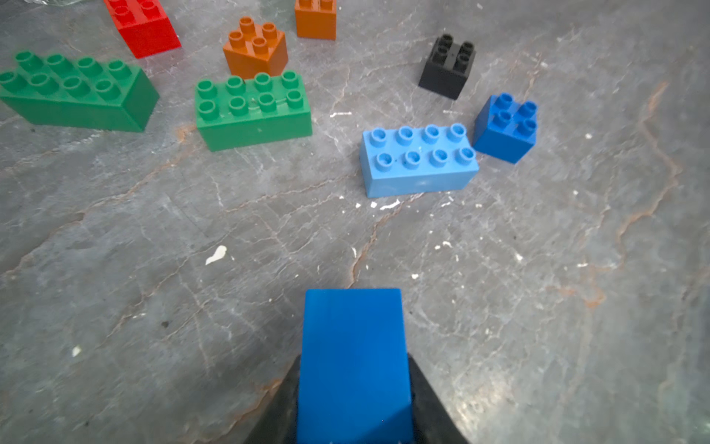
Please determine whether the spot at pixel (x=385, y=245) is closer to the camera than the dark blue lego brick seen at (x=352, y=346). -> no
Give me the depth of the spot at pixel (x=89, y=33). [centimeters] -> 18 centimeters
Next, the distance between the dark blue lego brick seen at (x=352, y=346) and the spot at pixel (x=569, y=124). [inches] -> 9 inches
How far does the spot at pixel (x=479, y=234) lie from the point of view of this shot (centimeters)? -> 15 centimeters
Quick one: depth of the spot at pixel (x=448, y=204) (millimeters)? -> 154 millimeters
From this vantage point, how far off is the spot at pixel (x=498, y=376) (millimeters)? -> 118 millimeters
